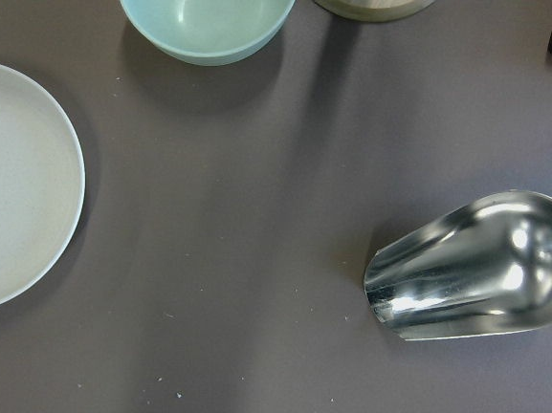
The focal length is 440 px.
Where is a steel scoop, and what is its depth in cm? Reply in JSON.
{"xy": [460, 268], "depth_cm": 33.0}
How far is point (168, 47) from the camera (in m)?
0.32
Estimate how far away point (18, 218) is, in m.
0.36
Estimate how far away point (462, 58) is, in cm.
36.2
